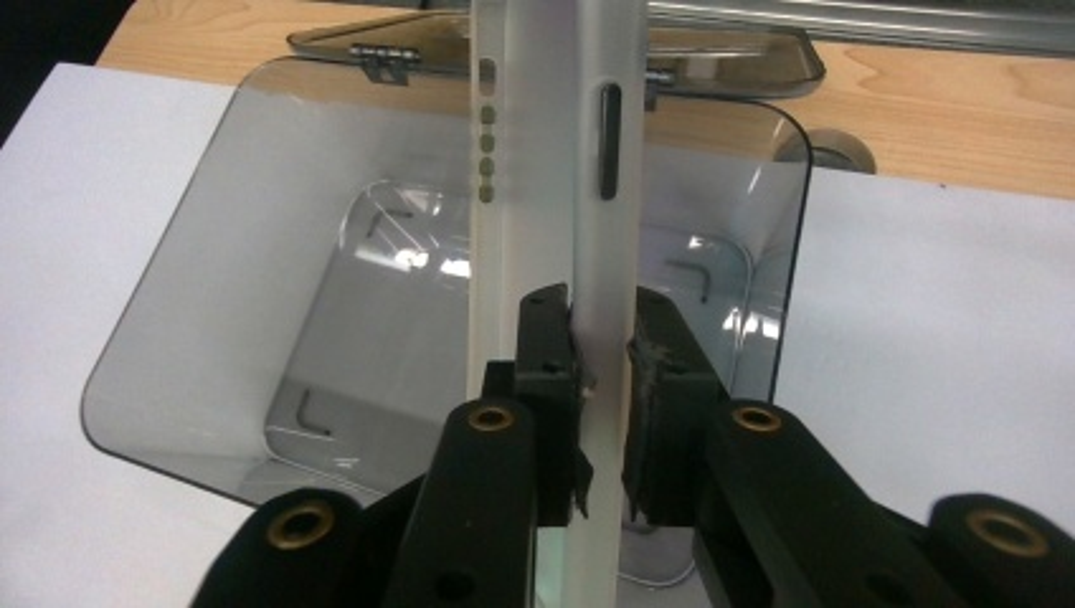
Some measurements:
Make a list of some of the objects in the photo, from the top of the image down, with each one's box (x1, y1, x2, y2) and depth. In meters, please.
- transparent gray plastic box: [84, 58, 809, 504]; 0.301 m
- white paper sheet: [0, 66, 1075, 605]; 0.239 m

